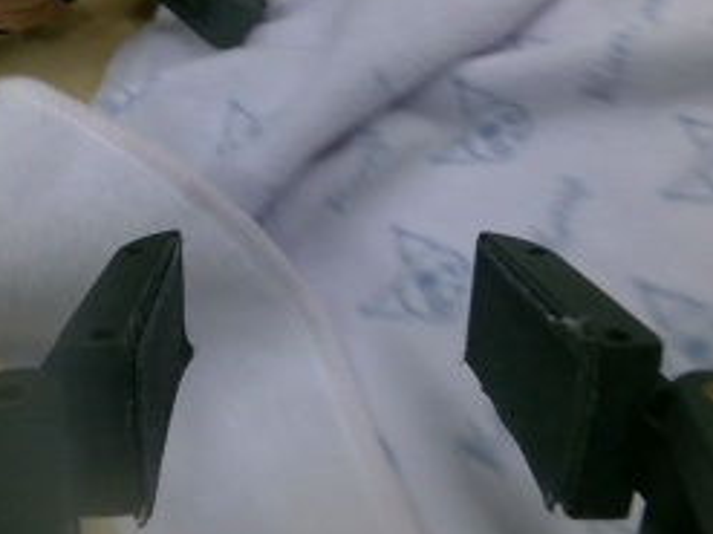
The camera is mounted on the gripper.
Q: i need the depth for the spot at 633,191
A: 174 mm
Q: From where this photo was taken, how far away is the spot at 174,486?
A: 159 mm
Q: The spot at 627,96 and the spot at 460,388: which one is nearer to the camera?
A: The spot at 460,388
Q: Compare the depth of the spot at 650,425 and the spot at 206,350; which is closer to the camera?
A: The spot at 650,425
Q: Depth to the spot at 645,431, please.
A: 73 mm
